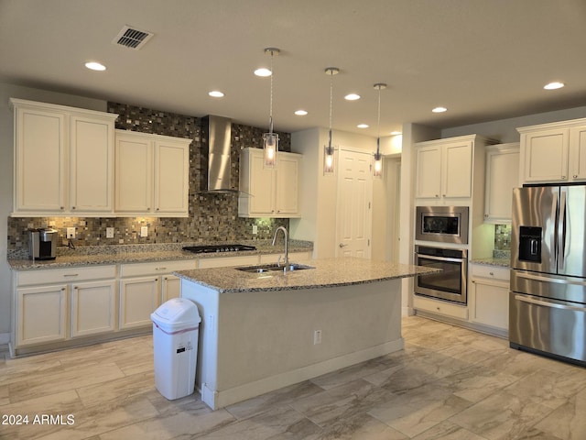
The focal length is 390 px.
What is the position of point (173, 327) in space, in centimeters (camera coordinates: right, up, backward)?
(-88, -80, -291)

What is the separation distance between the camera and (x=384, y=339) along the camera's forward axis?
4.03 meters

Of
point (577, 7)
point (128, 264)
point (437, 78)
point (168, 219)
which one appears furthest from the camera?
point (168, 219)

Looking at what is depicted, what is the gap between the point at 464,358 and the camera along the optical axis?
3.97 m

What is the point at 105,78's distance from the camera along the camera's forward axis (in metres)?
3.75

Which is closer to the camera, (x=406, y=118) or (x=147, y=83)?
(x=147, y=83)

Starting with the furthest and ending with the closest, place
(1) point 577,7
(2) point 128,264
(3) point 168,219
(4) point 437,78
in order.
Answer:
(3) point 168,219
(2) point 128,264
(4) point 437,78
(1) point 577,7

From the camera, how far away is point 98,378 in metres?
3.32

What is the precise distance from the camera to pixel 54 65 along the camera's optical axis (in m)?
3.44

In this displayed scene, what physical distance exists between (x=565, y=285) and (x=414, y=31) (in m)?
2.95

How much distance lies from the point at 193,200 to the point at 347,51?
3.08 m

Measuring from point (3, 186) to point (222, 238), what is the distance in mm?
2582

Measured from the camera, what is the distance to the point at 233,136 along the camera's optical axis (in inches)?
224

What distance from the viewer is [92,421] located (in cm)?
264

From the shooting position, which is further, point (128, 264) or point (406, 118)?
point (406, 118)

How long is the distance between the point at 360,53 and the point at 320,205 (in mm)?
3004

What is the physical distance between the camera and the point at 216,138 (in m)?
5.21

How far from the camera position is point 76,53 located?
10.4 feet

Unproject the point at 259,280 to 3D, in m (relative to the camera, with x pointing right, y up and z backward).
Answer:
(-0.25, -0.45, -2.97)

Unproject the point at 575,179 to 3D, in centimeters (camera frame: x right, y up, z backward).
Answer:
(288, 42, -401)

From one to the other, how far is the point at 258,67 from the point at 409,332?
3.49 m

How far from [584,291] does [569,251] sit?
0.40 meters
